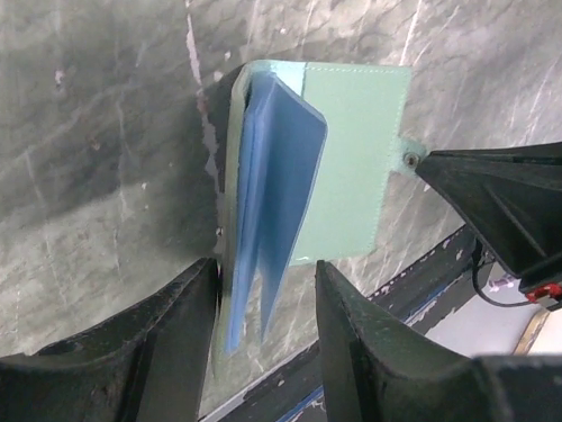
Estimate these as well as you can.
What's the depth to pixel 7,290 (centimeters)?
15.6 centimeters
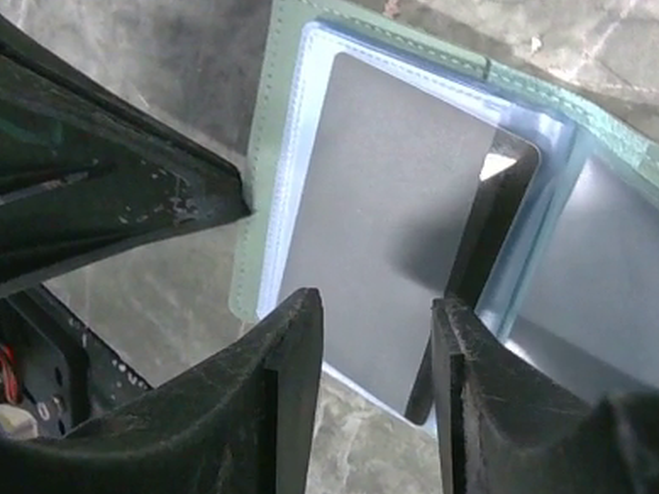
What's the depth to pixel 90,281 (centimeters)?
31.6 centimeters
